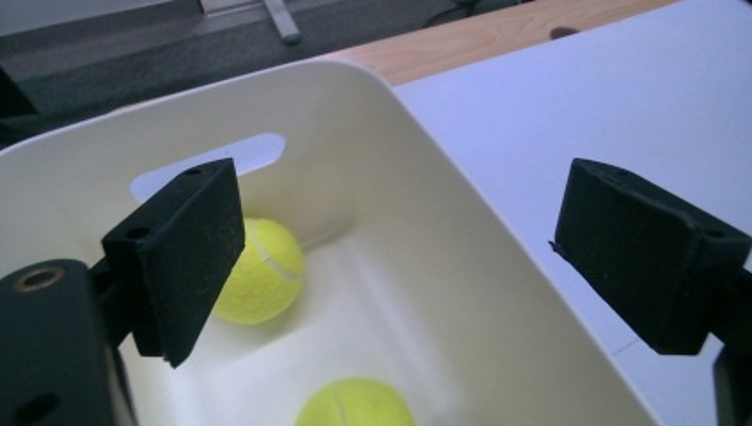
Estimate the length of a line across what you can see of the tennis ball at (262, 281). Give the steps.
Actual size ~ 6.2 cm
Endpoints: (248, 324), (282, 228)
Apparent size = sqrt((282 - 248)**2 + (324 - 228)**2) = 102 px
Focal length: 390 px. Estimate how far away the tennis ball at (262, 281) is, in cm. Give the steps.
Depth = focal length * actual size / apparent size = 390 * 6.2 / 102 = 23.7 cm
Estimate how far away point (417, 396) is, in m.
0.240
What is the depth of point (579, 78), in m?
0.417
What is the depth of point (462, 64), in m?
0.455
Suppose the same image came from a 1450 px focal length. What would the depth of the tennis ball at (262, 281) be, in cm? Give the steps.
Depth = focal length * actual size / apparent size = 1450 * 6.2 / 102 = 88.1 cm
